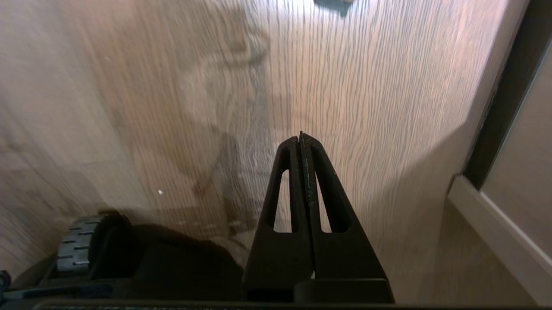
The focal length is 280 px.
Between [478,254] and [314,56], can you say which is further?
[478,254]

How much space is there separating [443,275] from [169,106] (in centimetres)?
84.9

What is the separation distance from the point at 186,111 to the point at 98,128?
0.483 ft

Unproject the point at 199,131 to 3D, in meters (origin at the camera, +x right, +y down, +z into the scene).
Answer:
(-0.125, -0.033, 0.464)

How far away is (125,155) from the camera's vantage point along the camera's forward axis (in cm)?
47.8

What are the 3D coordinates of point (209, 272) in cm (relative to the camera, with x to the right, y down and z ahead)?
(-12.8, 24.2, 54.7)

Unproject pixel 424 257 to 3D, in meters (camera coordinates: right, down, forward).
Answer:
(0.395, 0.281, 0.716)

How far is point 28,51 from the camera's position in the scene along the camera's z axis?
0.38 meters

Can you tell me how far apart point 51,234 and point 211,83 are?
0.48m

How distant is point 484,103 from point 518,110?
0.06 metres

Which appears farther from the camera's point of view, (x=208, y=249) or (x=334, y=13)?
(x=208, y=249)

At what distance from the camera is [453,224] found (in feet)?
2.15

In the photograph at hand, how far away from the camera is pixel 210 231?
593 millimetres

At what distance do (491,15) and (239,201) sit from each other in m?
0.51

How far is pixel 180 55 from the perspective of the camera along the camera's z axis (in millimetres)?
396

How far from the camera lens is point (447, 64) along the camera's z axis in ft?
1.42

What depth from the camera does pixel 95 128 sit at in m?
0.45

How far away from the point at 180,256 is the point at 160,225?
0.08 m

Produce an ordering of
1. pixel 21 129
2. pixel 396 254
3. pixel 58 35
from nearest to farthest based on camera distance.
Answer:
pixel 58 35, pixel 21 129, pixel 396 254

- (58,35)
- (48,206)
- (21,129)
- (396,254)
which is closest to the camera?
(58,35)

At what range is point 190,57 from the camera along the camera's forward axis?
0.40 meters

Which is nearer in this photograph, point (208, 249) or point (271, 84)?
point (271, 84)

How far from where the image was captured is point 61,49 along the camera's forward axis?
380 mm
